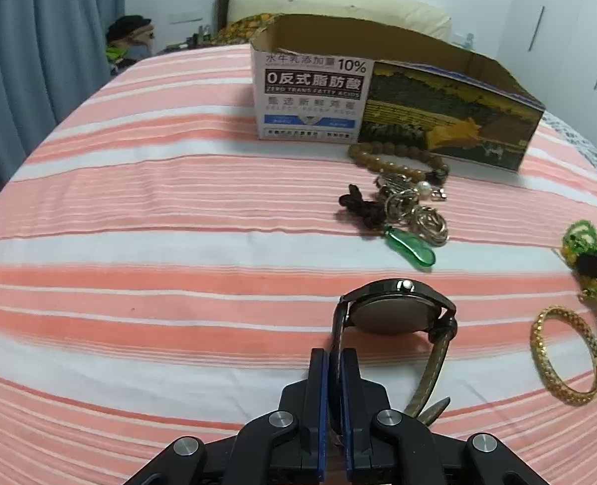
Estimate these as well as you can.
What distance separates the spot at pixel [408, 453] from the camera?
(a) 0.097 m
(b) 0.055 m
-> (b)
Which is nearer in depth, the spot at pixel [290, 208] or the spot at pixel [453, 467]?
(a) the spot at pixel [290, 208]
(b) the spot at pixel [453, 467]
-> (b)
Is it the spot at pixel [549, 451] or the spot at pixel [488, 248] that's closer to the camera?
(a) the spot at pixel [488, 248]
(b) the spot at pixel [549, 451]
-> (b)
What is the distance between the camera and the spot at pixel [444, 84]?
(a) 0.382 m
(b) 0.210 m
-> (b)
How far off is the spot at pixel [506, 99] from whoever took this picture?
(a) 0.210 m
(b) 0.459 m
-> (a)
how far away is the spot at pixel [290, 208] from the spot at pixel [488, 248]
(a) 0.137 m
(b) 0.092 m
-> (a)
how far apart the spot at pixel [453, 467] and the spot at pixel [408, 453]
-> 0.013 m.
